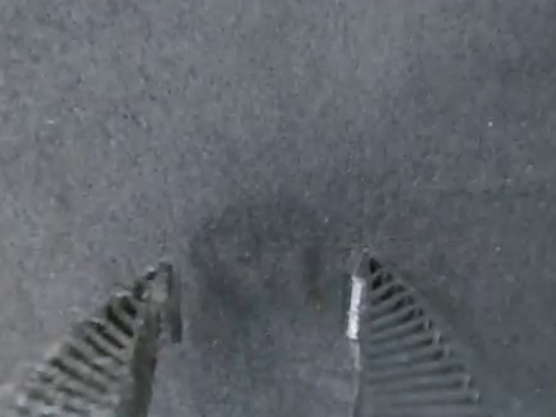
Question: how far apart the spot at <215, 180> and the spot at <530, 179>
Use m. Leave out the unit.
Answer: 0.070

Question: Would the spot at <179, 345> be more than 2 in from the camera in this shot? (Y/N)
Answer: Y

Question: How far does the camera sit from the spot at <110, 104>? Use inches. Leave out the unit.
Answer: 4.9

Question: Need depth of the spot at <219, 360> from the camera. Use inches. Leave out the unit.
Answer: 5.3

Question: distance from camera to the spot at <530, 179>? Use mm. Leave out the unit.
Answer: 134

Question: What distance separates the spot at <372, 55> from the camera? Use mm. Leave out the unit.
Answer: 128

